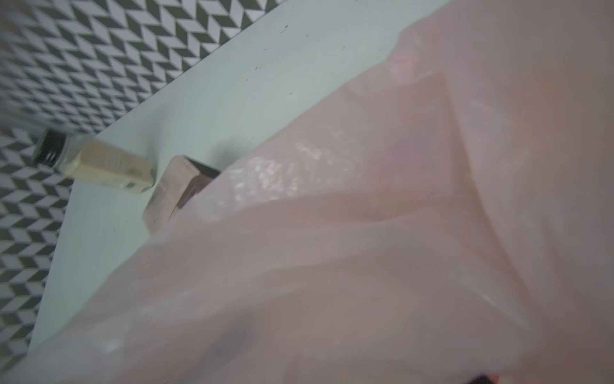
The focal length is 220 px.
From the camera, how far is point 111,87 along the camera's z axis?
1.289ft

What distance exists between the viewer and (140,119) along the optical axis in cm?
42.2

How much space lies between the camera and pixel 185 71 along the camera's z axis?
378 millimetres

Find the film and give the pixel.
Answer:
[365,233]

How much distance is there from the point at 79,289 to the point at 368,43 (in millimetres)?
581

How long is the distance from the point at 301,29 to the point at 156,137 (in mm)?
302

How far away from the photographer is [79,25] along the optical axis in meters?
0.303

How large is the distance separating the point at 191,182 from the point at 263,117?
105 mm

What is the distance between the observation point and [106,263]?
0.352m

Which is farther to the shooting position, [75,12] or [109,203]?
[109,203]

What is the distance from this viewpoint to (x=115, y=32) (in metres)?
0.314

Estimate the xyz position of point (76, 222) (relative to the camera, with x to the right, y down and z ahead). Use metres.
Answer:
(-0.533, 0.045, 0.457)

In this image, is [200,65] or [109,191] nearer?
[200,65]

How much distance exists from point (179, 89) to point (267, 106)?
235 millimetres

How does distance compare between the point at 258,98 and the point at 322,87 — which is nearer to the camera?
the point at 322,87

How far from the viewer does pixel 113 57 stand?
0.345 meters

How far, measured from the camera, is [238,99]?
0.925 feet

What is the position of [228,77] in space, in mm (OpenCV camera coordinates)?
(-138, -164, 306)
